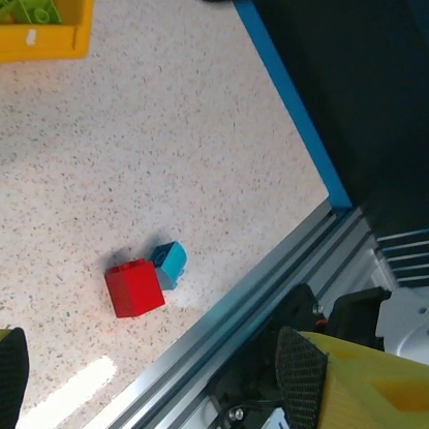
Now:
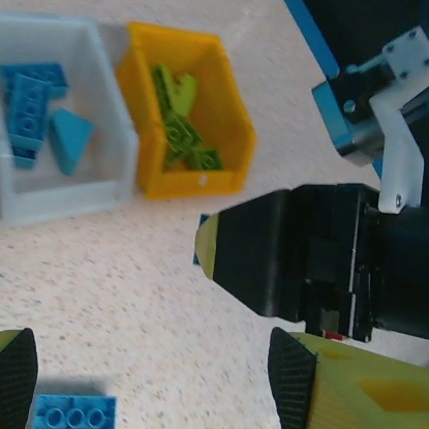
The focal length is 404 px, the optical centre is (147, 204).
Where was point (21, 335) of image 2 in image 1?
on the gripper
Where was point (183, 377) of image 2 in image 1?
[33, 280]
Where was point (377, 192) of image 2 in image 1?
moved
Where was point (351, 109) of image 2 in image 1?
moved
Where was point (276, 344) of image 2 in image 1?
on the gripper
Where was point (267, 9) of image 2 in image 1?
out of view
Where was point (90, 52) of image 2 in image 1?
out of view
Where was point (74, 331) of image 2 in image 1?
out of view
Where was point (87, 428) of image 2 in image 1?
out of view
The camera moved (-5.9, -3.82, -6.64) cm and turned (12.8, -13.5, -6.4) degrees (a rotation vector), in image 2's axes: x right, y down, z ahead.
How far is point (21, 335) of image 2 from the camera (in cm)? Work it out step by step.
Same point in image 1: it moves with the camera, so can't triangulate
Depth by eye ≈ 8.4 cm
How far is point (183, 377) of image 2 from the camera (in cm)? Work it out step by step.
Same point in image 1: (33, 280)
Lens distortion: small
Corrected for the turn = (33, 280) rotated by (-12.8, 13.5, 6.4) degrees = (114, 365)
Parallax in x = 114 − 183 = -69 px
Pixels from centre = 114 − 147 = -33 px
Depth = (focal length × move right − pixels from centre × move ahead) / parallax = (404 × (-5.9) − (-33) × (-6.64)) / (-69) = (-2383.6 − 219.12) / (-69) = -2602.72 / (-69) = 37.7 cm
